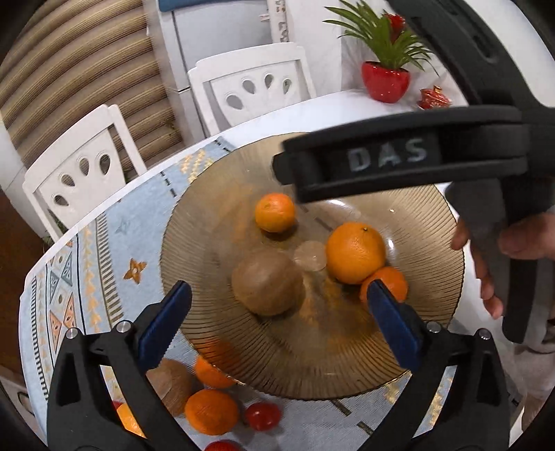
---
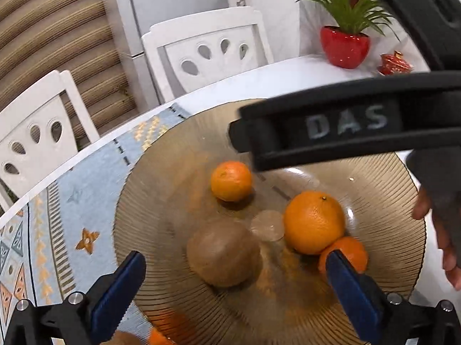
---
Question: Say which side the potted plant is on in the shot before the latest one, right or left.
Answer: Right.

